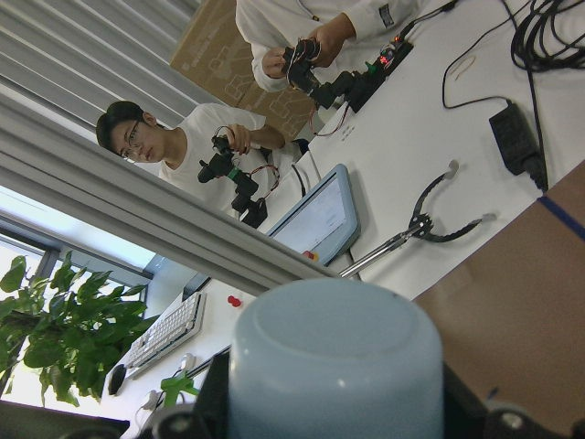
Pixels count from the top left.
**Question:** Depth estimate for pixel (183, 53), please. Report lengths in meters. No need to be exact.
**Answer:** 2.60 meters

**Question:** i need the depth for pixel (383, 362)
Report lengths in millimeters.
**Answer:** 101 millimeters

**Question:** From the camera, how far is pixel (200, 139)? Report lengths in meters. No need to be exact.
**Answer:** 1.47 meters

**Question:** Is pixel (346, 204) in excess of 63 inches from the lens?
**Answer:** no

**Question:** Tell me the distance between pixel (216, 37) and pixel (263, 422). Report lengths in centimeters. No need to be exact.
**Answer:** 277 centimeters

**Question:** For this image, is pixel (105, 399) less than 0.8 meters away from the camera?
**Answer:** no

